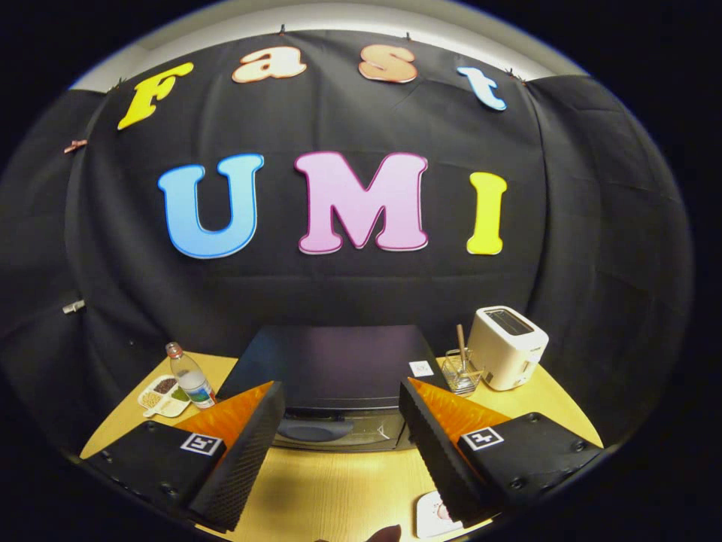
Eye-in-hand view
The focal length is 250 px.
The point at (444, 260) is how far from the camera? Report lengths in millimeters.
The camera is 712 millimeters from the point at (444, 260).

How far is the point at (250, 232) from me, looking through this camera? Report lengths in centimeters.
60.3 centimeters from the camera.

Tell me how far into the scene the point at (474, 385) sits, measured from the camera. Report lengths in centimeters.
Approximately 46.8 centimeters.

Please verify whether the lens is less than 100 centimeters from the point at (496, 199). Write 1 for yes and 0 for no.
1

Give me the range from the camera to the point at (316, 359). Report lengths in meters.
0.371 meters.

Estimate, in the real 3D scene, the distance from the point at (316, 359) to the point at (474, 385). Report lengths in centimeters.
37.8 centimeters

